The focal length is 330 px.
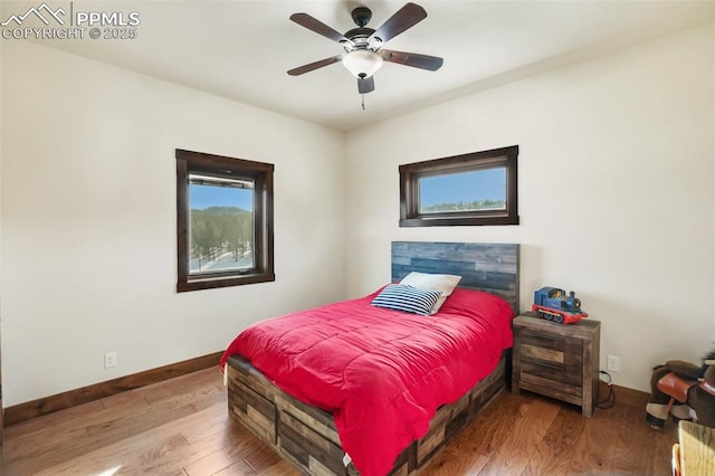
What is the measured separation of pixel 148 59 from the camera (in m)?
2.57

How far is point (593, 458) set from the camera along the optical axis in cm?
188

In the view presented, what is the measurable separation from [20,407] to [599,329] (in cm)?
414

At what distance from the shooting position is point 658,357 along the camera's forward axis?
7.68ft

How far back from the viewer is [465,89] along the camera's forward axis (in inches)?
124

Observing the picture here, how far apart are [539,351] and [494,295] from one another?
1.94 ft

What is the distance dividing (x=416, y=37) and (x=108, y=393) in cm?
354

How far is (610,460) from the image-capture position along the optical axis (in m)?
1.86

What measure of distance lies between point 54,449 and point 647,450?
3500mm

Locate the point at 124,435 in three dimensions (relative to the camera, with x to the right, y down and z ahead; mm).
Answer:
(-1496, 1267, 2145)

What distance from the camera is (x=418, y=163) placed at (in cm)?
365

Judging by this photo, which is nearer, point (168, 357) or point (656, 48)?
point (656, 48)

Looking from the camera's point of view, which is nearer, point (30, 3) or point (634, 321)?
point (30, 3)

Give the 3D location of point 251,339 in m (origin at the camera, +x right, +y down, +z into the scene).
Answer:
(-0.70, 0.67, 2.21)

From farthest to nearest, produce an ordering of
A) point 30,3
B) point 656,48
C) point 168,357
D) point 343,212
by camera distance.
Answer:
point 343,212
point 168,357
point 656,48
point 30,3

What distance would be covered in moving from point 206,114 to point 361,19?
73.9 inches

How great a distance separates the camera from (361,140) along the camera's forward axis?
4.27m

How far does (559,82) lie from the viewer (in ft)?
8.96

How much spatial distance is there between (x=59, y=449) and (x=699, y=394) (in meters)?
3.75

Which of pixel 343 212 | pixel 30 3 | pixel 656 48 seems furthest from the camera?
pixel 343 212

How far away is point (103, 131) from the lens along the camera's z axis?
2.62 m

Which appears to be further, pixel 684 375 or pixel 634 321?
pixel 634 321

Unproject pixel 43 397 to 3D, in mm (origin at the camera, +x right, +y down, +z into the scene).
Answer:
(-2239, 1133, 2377)
